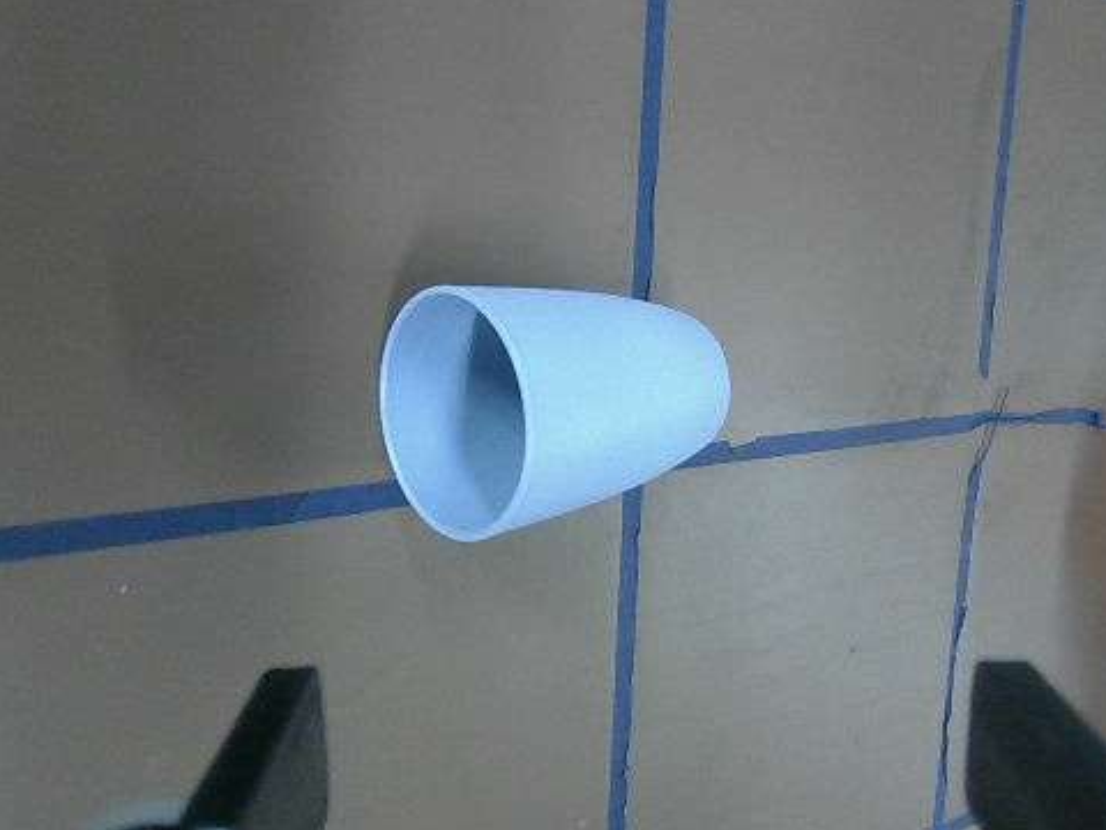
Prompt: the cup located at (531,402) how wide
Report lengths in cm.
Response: 6.3 centimeters

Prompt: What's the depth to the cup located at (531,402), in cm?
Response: 27.0 centimeters

